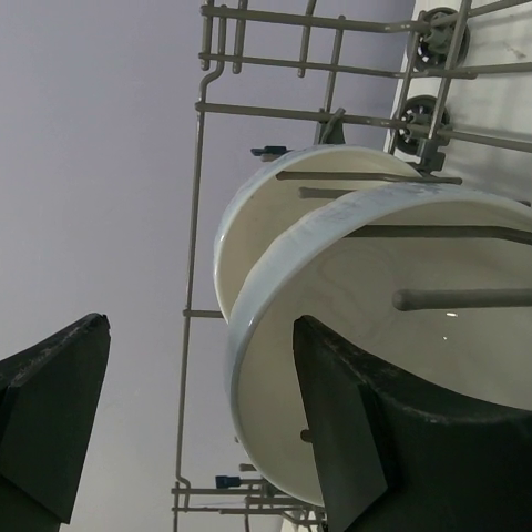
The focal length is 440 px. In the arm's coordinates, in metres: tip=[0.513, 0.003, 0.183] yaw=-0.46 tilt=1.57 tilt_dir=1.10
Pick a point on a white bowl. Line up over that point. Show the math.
White bowl: at (498, 355)
Spot straight below the gripper: (435, 335)
Offset right in the picture ~ 0.006 m
Offset up in the picture ~ -0.010 m
Picture right, in the arm's axes = (cos(yaw), sin(yaw)) = (cos(-0.46), sin(-0.46)) = (0.896, -0.444)
Picture up, in the arm's axes = (-sin(yaw), cos(yaw)) = (0.444, 0.896)
Move = offset right * picture right + offset up * picture up = 0.006 * (0.896, -0.444) + (-0.010) * (0.444, 0.896) = (0.001, -0.012) m
New position = tip + move = (0.513, 0.003) + (0.001, -0.012) = (0.514, -0.009) m
Distance to move = sqrt(0.001**2 + (-0.012)**2) = 0.012 m
Lined up to begin with (within 0.02 m)? 0.012 < 0.02, so yes
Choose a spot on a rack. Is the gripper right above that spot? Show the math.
Rack: at (439, 30)
Spot straight below the gripper: (435, 335)
Offset right in the picture ~ 0.044 m
Offset up in the picture ~ 0.170 m
Picture right, in the arm's axes = (cos(yaw), sin(yaw)) = (cos(-0.46), sin(-0.46)) = (0.896, -0.444)
Picture up, in the arm's axes = (-sin(yaw), cos(yaw)) = (0.444, 0.896)
Move = offset right * picture right + offset up * picture up = 0.044 * (0.896, -0.444) + 0.170 * (0.444, 0.896) = (0.115, 0.133) m
New position = tip + move = (0.513, 0.003) + (0.115, 0.133) = (0.628, 0.136) m
Distance to move = sqrt(0.115**2 + 0.133**2) = 0.176 m
Lined up (within 0.02 m)? 0.176 >= 0.02, so no
